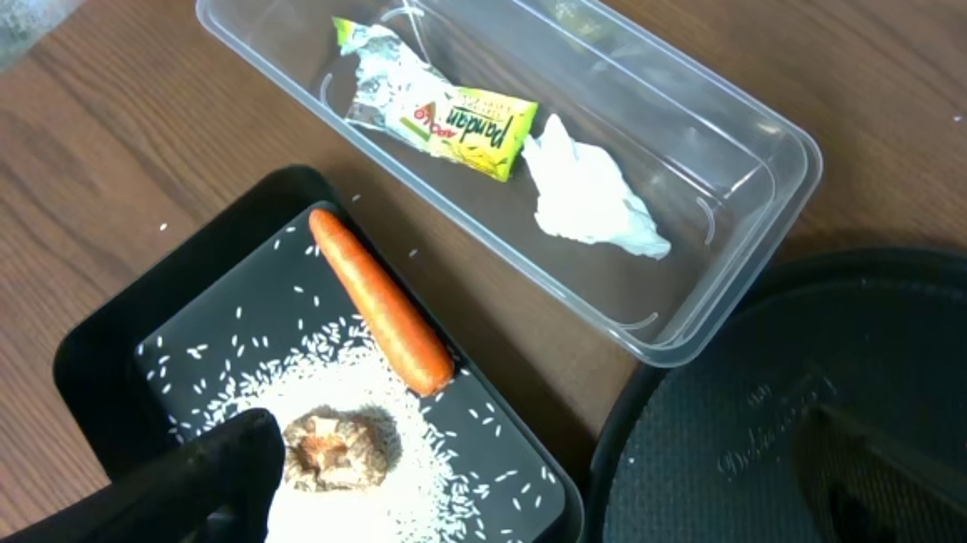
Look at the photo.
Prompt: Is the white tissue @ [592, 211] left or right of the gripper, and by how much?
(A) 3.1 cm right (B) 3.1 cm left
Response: (A)

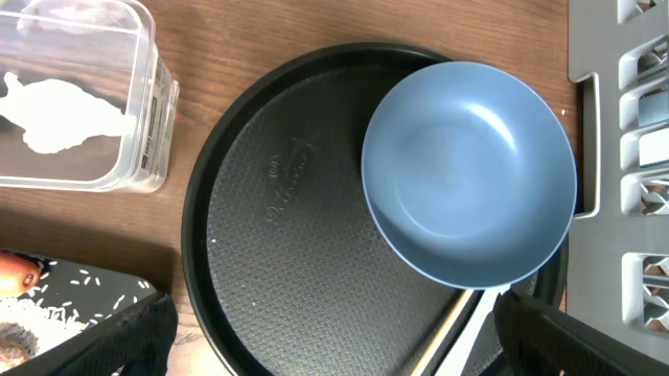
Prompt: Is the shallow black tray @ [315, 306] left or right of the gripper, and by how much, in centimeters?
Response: 1.9 cm left

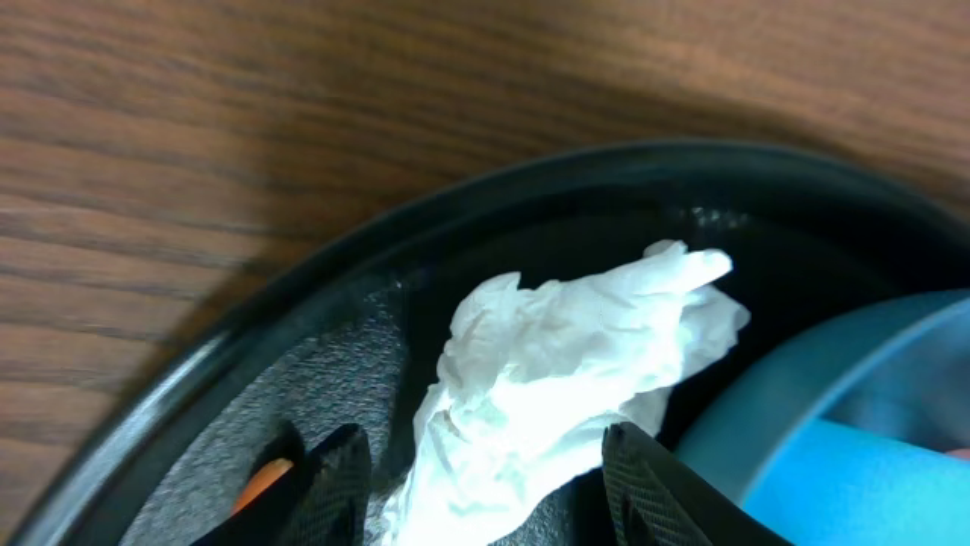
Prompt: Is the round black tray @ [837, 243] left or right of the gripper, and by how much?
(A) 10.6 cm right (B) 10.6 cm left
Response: (A)

